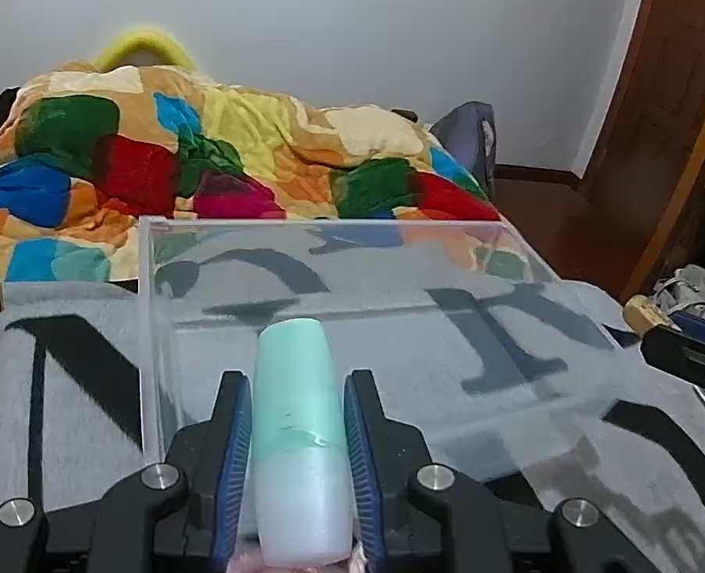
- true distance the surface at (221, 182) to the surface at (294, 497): 70 centimetres
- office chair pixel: no office chair in view
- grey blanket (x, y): (51, 424)
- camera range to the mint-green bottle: 11 centimetres
